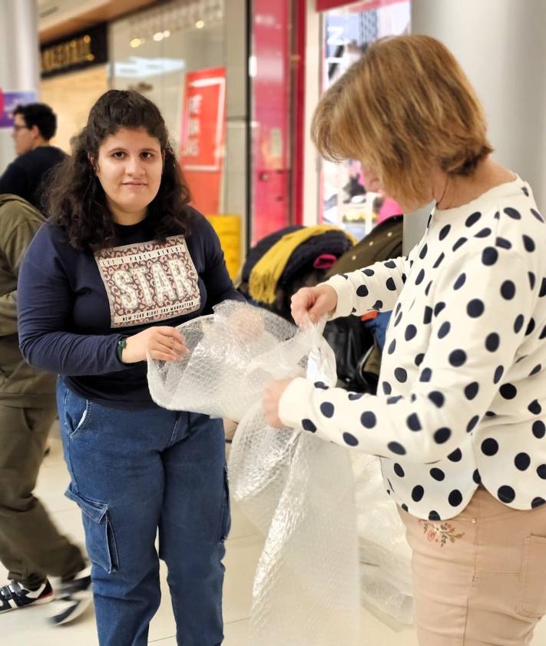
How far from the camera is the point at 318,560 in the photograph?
153 centimetres

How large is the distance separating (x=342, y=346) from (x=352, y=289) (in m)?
1.82

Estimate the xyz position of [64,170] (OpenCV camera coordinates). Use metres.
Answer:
(-0.47, -0.35, 1.75)

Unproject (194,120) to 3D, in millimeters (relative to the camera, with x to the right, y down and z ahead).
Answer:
(-815, -2111, 7996)

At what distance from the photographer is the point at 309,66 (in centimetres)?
654

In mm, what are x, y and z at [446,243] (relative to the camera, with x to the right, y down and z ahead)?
(258, -119, 1141)

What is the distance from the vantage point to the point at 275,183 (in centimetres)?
686

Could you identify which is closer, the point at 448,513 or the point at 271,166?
the point at 448,513

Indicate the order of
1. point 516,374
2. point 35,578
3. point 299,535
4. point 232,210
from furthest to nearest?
point 232,210, point 35,578, point 299,535, point 516,374

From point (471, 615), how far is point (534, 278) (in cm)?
56

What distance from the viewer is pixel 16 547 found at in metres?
2.46

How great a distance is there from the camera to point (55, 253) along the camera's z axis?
163cm

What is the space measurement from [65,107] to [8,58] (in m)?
5.88

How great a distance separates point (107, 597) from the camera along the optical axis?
70.4 inches

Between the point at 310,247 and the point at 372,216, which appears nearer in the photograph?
the point at 310,247

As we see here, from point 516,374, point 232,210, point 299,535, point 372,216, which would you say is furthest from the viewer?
point 232,210

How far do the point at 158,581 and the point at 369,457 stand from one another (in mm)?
1245

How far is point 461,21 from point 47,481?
2.81 meters

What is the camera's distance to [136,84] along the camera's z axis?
30.6 ft

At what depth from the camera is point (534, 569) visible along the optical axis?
122cm

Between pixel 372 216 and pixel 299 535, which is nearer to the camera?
pixel 299 535

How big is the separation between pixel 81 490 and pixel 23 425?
0.75m

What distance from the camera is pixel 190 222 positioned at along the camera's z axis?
1819 millimetres
